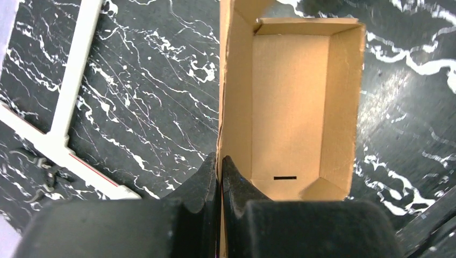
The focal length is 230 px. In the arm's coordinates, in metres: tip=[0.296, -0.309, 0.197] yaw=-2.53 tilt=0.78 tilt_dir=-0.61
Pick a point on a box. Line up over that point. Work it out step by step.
Box: pixel (292, 58)
Where the gripper would land: (263, 124)
Error right in the image ≈ 0.035 m
Error up in the image ≈ 0.082 m
Image right, in the arm's axes = (cos(yaw), sin(yaw)) = (cos(-2.53), sin(-2.53)) = (-0.819, -0.574)
Image up, in the arm's axes = (-sin(yaw), cos(yaw)) = (0.574, -0.819)
Move = error right × image right + error up × image up = 0.035 × (-0.819, -0.574) + 0.082 × (0.574, -0.819) = (0.018, -0.087) m
Target = tip + move = (0.296, -0.309) + (0.018, -0.087) = (0.314, -0.396) m
Distance to move = √(0.018² + (-0.087)²) = 0.089 m
Lined up already (within 0.02 m)? 0.089 ≥ 0.02, so no
